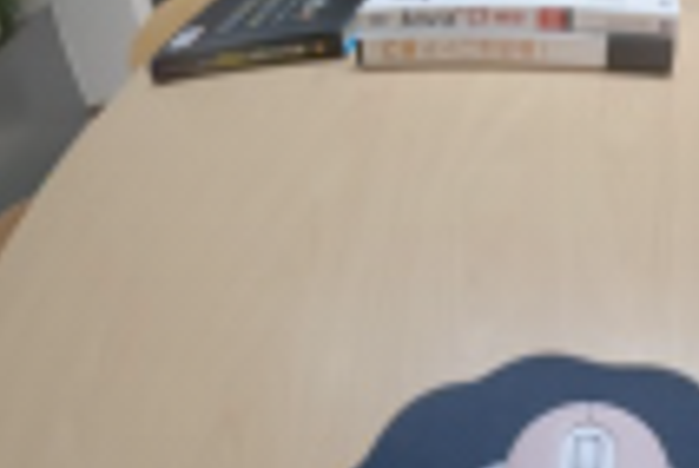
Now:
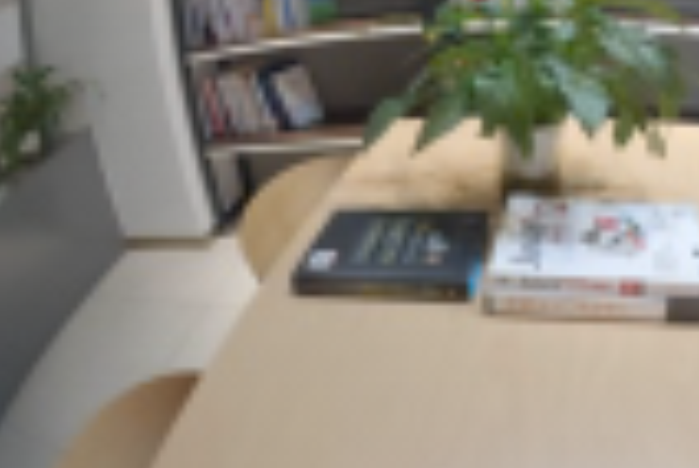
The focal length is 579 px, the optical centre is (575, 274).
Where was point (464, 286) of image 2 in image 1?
[335, 37]
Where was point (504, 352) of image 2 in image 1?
[368, 111]
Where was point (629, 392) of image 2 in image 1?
[536, 154]
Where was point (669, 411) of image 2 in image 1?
[595, 183]
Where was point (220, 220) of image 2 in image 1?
hidden
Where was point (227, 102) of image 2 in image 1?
out of view
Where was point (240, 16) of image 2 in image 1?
out of view
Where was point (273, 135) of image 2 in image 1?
out of view
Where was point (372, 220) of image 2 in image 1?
out of view
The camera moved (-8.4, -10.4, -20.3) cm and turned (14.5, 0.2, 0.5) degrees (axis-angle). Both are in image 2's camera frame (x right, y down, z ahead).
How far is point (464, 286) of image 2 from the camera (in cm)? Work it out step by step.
In image 1: (335, 37)
Lens distortion: too large to triangulate
Depth ≈ 69.5 cm
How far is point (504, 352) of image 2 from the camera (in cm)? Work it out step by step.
In image 1: (368, 111)
Lens distortion: too large to triangulate
Depth ≈ 63.6 cm
